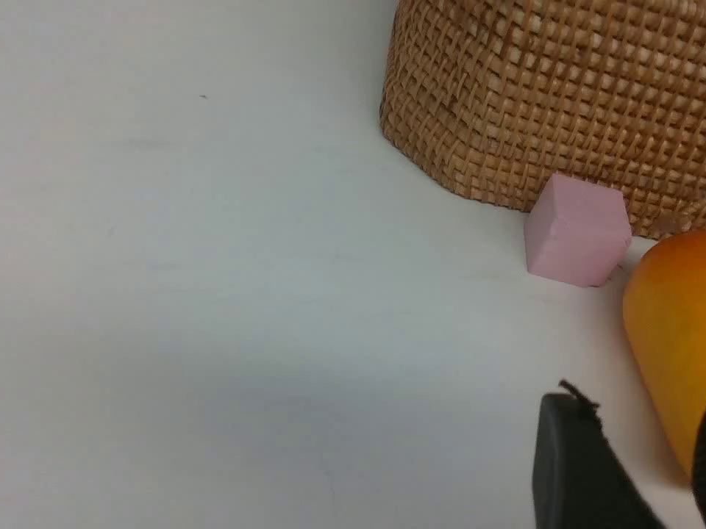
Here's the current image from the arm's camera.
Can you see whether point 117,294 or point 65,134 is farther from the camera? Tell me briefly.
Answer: Of point 117,294 and point 65,134, the one sitting further away is point 65,134.
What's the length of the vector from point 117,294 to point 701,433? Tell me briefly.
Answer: As the crow flies, point 117,294 to point 701,433 is 20.0 cm.
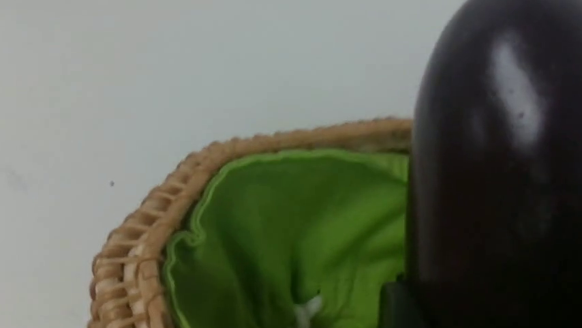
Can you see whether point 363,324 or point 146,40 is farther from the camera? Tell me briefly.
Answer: Of point 363,324 and point 146,40, the one sitting further away is point 146,40.
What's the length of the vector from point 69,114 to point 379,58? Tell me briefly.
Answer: As the crow flies, point 69,114 to point 379,58 is 21.5 cm.
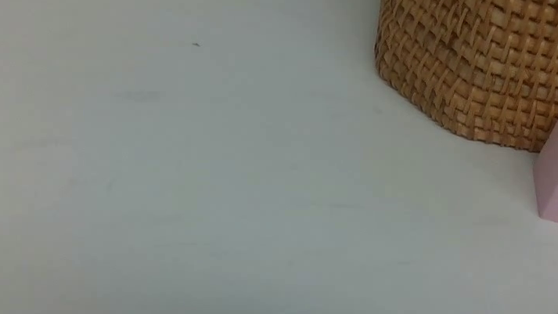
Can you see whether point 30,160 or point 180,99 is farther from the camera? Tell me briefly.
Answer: Of point 30,160 and point 180,99, the one sitting further away is point 180,99.
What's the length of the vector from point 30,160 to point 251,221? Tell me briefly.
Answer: As the crow flies, point 30,160 to point 251,221 is 9.1 cm.
